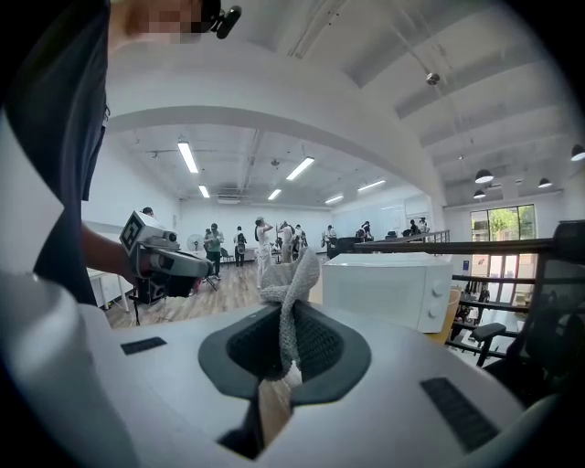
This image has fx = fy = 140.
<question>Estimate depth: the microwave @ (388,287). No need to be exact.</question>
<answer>I'd estimate 38 centimetres.</answer>
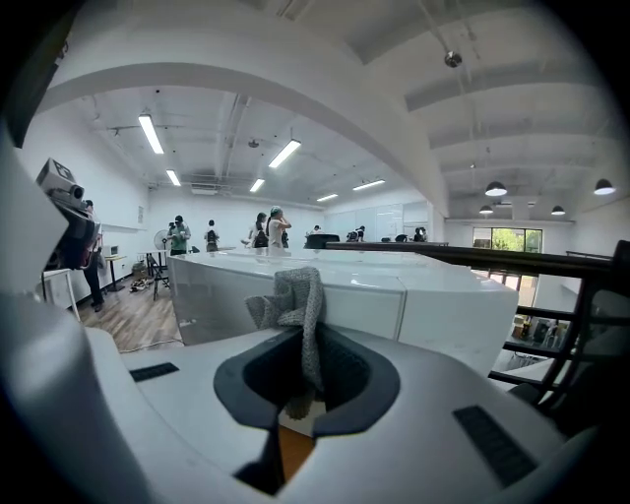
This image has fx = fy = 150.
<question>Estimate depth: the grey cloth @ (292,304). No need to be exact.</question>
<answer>I'd estimate 11 centimetres.</answer>
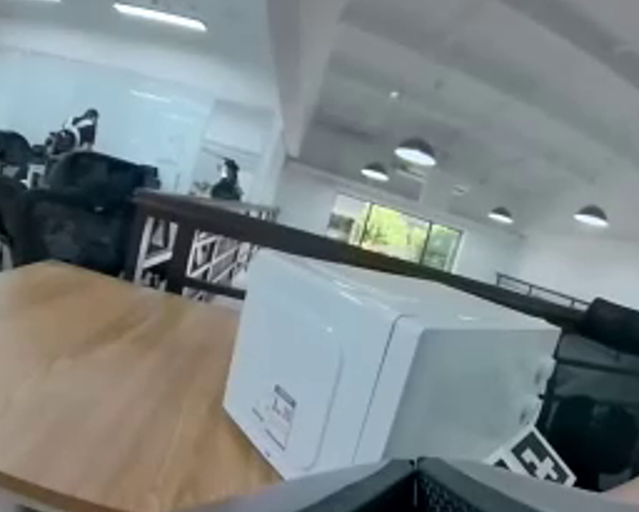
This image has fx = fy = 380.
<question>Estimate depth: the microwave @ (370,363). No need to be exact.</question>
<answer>I'd estimate 34 centimetres.</answer>
